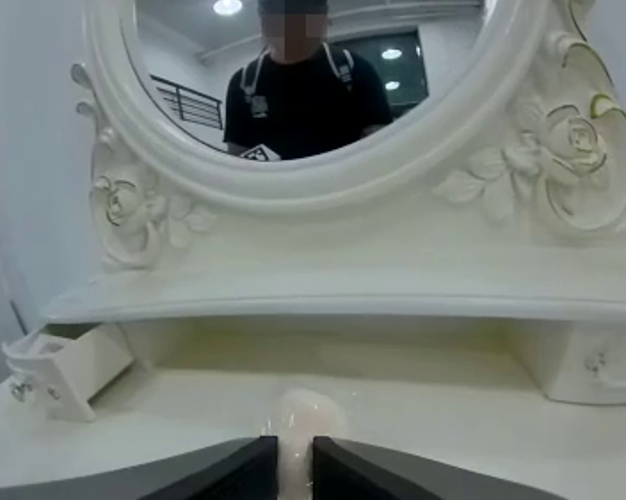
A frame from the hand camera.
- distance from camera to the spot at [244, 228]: 29.6cm
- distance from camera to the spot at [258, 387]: 22.1cm
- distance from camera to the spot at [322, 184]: 25.5cm
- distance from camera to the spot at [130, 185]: 31.1cm
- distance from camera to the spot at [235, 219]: 29.6cm
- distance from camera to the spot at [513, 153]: 21.0cm
